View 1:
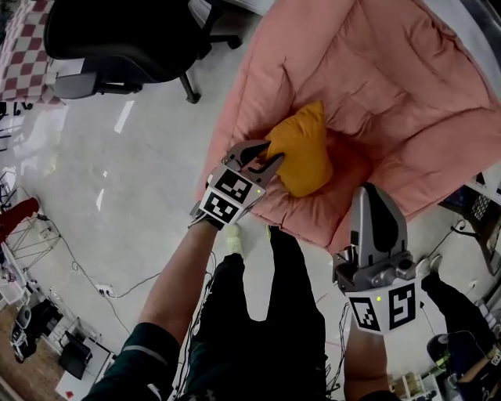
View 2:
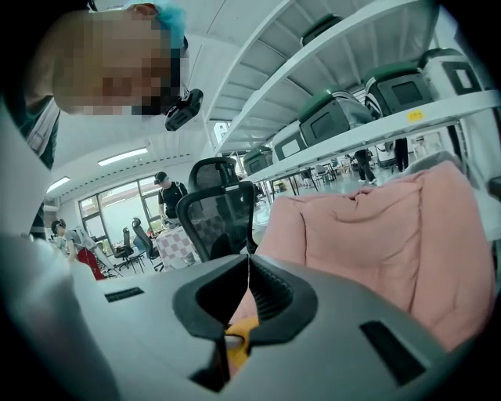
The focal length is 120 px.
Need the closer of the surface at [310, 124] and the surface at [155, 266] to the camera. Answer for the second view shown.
The surface at [310, 124]
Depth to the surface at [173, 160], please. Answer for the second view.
373 cm
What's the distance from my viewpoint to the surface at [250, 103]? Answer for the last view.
59 cm
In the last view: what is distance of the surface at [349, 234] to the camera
27 cm
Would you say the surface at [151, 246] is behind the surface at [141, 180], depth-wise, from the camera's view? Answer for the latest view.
No
